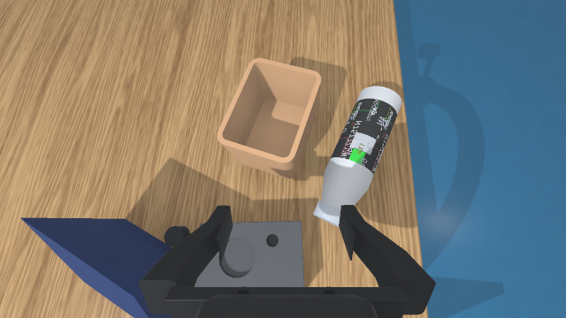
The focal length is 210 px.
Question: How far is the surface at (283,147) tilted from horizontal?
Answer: Approximately 0 degrees.

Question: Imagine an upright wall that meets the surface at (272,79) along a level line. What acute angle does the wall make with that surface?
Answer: Approximately 0 degrees.

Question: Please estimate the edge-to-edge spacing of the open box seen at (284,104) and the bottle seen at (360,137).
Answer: Approximately 27 mm.

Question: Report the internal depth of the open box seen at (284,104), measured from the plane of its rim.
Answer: Approximately 61 mm.

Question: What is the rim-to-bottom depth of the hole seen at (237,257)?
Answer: Approximately 5 mm.

